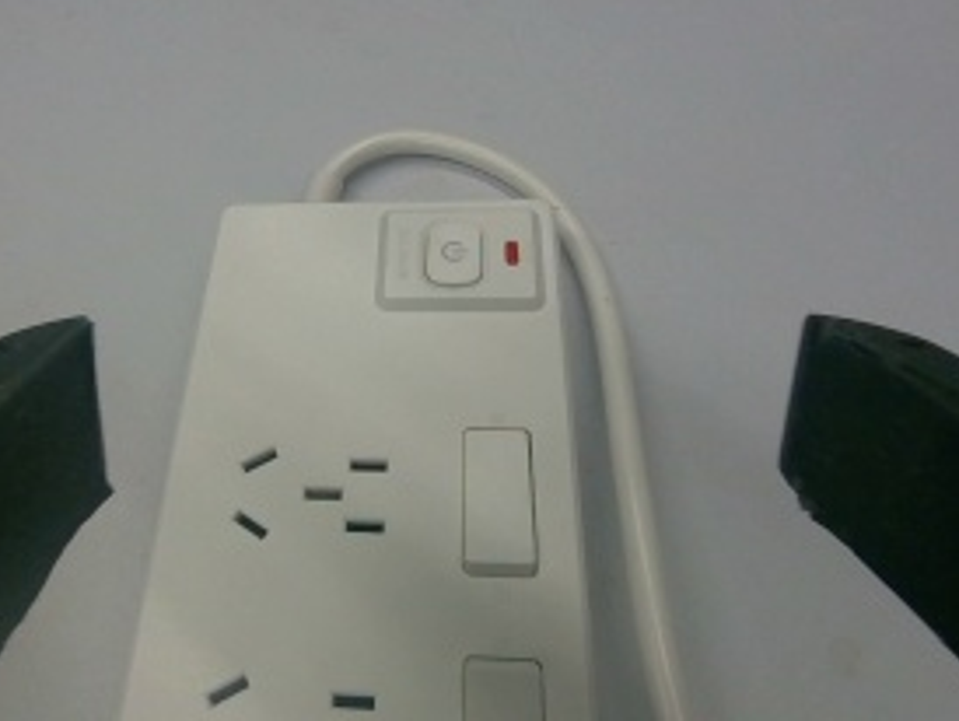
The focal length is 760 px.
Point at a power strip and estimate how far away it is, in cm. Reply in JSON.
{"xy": [369, 589], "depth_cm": 14.5}
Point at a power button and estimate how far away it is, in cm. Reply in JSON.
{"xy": [456, 239], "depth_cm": 18.3}
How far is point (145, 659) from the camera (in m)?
0.143
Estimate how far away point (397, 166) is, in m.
0.233
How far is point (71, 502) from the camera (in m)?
0.086
